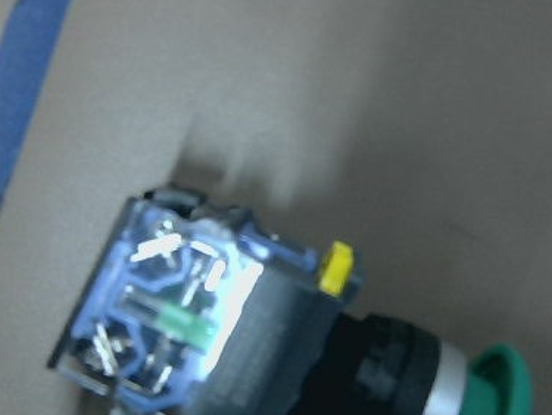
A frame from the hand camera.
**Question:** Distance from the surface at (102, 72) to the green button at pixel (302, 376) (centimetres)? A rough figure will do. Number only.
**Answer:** 7

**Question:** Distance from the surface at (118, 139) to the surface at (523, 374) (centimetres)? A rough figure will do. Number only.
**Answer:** 9

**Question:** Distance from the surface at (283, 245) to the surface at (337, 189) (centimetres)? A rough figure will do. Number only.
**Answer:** 2

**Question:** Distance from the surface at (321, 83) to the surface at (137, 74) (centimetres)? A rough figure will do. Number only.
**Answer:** 4

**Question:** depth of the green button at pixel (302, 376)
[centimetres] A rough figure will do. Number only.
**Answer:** 12

